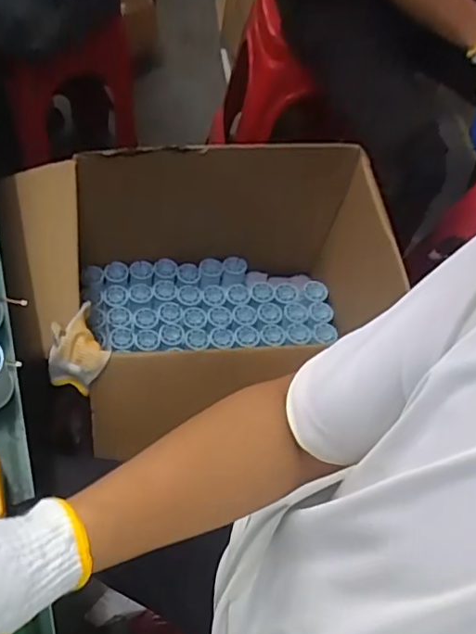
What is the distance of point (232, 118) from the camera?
2.160 m

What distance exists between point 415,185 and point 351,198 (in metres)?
0.313

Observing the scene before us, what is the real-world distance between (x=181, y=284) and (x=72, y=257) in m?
0.308

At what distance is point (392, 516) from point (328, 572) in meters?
0.089

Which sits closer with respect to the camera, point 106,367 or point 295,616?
point 295,616

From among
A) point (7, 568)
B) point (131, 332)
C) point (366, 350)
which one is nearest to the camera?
point (7, 568)

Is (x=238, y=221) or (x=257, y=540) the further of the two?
(x=238, y=221)

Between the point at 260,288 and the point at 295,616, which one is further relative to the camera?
the point at 260,288

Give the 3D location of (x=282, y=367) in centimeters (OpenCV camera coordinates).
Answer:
(6.7, 9.2, 95.0)

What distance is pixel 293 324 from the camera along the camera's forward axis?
4.601ft

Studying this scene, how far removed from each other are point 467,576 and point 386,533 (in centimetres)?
5.6

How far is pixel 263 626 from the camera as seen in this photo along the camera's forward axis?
17.10 inches

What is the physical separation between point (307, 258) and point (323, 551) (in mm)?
1198

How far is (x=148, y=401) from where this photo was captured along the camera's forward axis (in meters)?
0.931

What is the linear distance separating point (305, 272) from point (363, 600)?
1.264m

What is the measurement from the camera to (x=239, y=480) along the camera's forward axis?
405 mm

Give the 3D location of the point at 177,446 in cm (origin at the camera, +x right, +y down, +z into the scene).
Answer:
(-4.2, 9.2, 38.5)

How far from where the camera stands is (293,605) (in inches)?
15.63

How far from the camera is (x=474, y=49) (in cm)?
119.6

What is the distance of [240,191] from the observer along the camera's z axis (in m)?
1.320

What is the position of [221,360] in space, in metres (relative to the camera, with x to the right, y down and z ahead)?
(-0.030, 0.077, 0.924)

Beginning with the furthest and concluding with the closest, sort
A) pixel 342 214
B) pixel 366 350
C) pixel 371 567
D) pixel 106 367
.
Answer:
pixel 342 214, pixel 106 367, pixel 366 350, pixel 371 567

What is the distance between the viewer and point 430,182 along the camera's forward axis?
3.663ft
